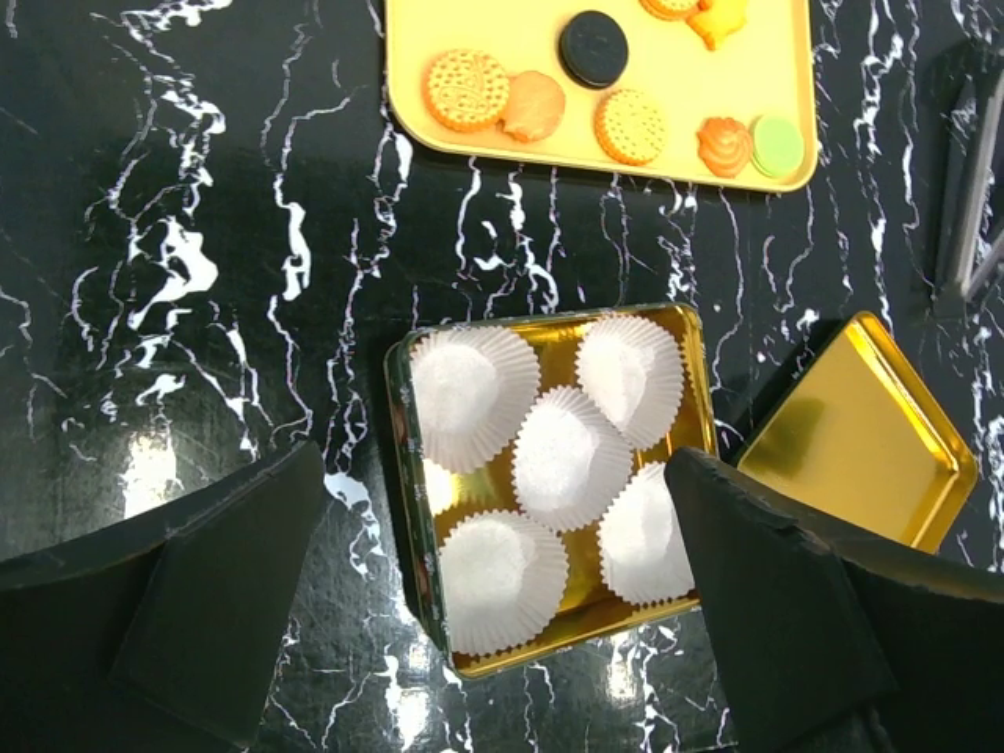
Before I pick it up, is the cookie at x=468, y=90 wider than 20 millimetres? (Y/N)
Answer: Y.
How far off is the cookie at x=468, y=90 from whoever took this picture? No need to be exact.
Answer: 342 millimetres.
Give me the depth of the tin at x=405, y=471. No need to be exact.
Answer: 316 millimetres.
